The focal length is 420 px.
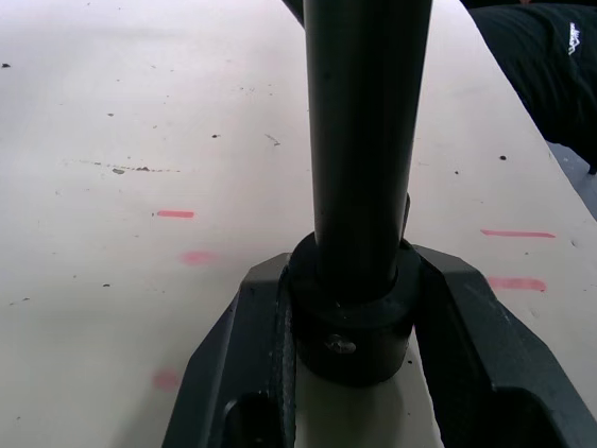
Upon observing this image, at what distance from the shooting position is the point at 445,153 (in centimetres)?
15.3

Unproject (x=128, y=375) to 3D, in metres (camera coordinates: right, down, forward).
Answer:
(-0.037, 0.033, 0.092)

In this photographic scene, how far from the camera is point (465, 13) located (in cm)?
26.3

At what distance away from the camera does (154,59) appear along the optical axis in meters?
0.193

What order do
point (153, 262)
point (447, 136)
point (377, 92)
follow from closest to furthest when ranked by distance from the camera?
point (377, 92) < point (153, 262) < point (447, 136)

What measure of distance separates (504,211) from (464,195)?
13 millimetres

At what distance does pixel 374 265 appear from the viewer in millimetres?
74

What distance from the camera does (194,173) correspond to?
0.140 m

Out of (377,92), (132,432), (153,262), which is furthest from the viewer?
(153,262)

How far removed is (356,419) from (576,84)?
1.990 feet

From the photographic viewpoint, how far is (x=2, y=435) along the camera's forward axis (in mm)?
83

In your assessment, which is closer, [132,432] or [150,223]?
[132,432]

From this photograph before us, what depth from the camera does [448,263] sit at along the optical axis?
3.14 inches

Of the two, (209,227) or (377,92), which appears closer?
(377,92)

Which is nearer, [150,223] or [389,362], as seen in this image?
[389,362]

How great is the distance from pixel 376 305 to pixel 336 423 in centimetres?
2.9

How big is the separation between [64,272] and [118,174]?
40 mm

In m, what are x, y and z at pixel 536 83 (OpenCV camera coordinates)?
(0.320, -0.189, 0.547)

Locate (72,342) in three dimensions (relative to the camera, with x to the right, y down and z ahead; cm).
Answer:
(-5.1, 2.7, 9.7)

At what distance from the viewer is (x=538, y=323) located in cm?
10.3

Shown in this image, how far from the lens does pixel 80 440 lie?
0.272 feet
